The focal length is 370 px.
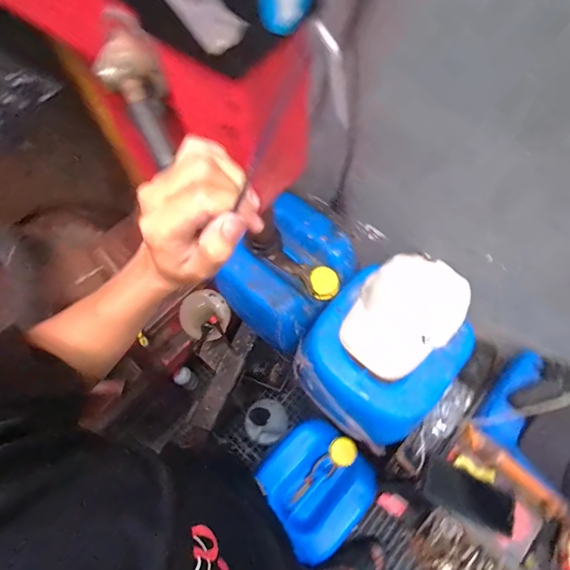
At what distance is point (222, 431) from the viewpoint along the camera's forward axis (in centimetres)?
138.0

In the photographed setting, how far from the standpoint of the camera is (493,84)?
47.6cm

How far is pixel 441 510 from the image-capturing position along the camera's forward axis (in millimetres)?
691

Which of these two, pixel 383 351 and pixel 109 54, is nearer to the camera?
pixel 109 54

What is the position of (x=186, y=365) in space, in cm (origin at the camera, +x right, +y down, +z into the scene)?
(-37.6, 30.7, 141.0)

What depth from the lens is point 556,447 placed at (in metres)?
0.599

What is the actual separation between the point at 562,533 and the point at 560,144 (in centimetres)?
65.5

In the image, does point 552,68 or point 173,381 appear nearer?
point 552,68

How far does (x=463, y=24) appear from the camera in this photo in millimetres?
438

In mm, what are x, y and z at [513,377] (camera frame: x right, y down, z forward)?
(426, 172, 689)

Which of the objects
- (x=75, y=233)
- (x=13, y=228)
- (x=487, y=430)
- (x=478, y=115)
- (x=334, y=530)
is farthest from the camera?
(x=75, y=233)

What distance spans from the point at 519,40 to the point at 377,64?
0.540ft

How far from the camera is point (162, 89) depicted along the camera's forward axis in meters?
0.331

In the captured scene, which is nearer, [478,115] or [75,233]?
[478,115]

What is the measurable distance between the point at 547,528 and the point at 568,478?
0.162 m

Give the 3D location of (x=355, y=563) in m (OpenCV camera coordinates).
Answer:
(0.224, 0.885, 1.176)

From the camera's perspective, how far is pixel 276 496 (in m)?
0.941

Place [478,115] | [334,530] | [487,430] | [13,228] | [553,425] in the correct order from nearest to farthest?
[478,115]
[553,425]
[487,430]
[334,530]
[13,228]

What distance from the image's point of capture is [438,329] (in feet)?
2.238

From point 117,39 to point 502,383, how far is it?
78.0 centimetres

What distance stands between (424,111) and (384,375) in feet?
1.435

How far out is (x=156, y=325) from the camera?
1069 mm

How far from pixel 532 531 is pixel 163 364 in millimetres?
972
